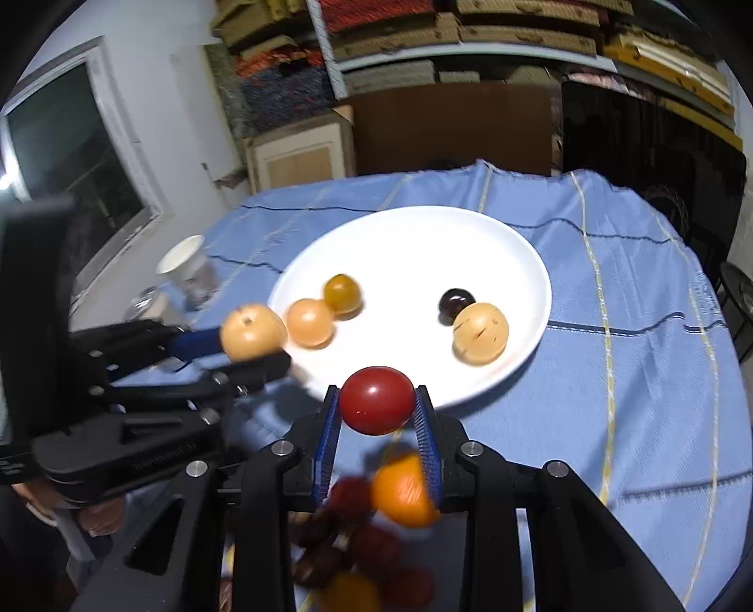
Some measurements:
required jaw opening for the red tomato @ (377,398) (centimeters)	3
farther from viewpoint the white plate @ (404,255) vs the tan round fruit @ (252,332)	white plate
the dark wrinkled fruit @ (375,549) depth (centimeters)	12
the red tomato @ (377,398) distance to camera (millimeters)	106
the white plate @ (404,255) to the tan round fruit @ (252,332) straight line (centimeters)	21
